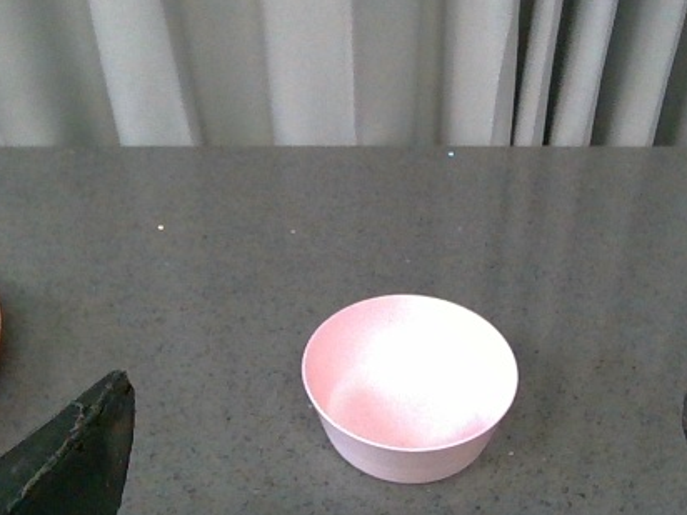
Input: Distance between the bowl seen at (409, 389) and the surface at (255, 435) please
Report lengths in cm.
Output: 10.2 cm
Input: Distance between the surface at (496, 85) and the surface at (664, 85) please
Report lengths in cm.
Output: 17.2 cm
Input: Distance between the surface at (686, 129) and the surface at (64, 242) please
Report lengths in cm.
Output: 64.5 cm
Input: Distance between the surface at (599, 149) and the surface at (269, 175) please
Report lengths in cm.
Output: 36.7 cm
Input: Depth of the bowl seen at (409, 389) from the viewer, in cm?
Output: 42.9 cm
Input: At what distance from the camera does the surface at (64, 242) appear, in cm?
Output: 57.9 cm
